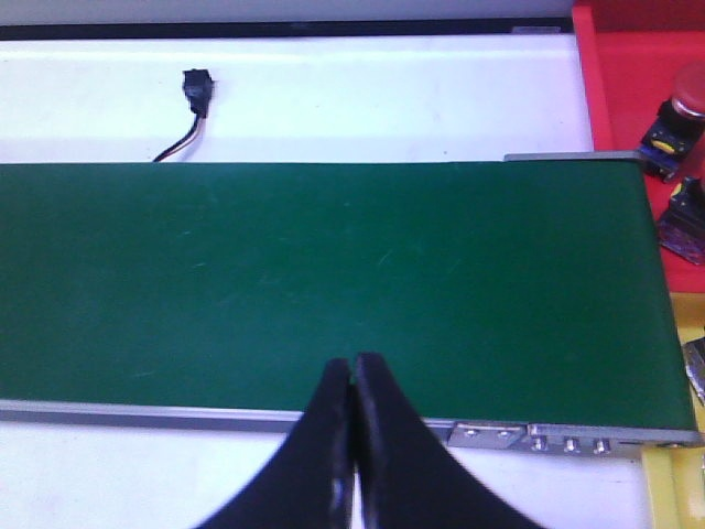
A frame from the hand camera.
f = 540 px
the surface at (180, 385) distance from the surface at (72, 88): 0.32 metres.
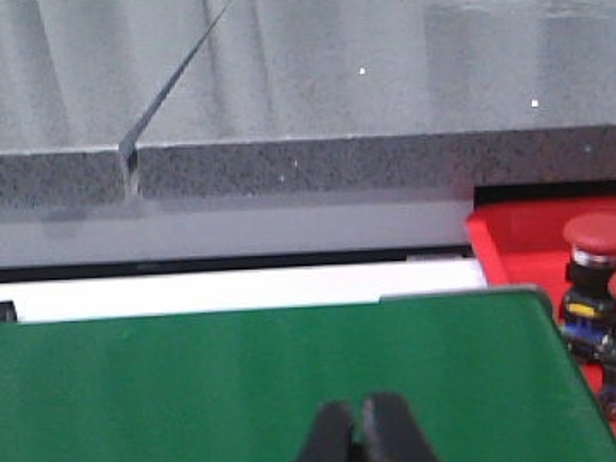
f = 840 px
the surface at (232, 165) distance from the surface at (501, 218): 0.18 metres.
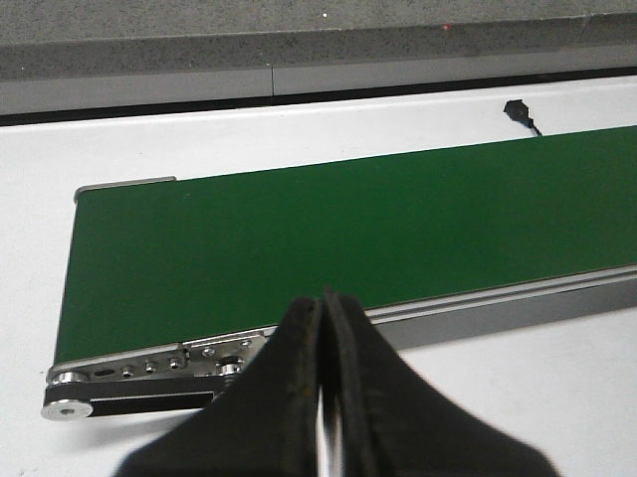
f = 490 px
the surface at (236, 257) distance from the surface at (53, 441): 0.17 metres.
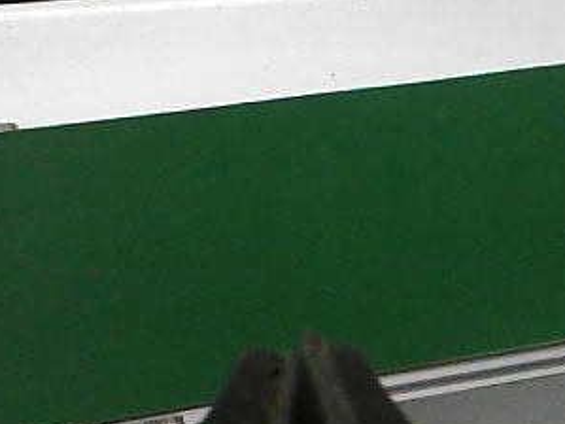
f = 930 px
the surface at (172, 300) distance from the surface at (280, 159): 0.09 metres.
